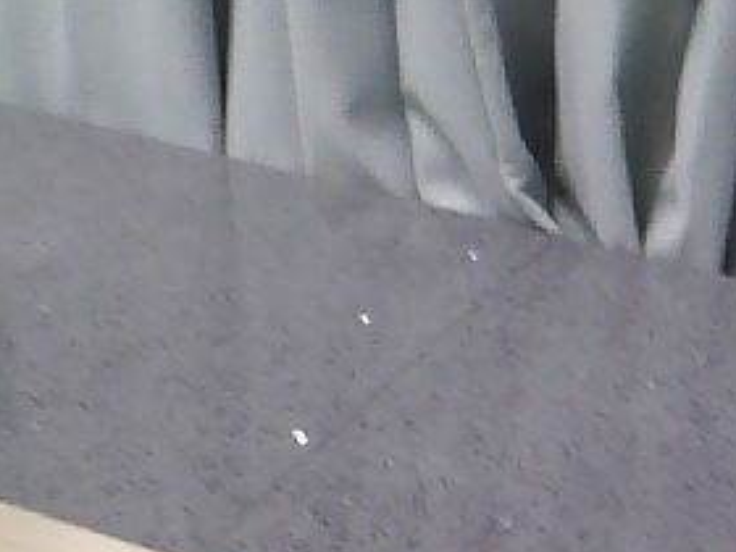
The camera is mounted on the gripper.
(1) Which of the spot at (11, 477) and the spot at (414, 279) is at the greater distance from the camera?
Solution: The spot at (414, 279) is deeper.
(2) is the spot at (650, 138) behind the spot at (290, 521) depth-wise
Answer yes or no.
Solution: Yes
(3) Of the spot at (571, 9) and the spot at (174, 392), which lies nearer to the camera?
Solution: the spot at (174, 392)
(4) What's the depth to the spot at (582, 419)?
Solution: Approximately 48.4 cm.
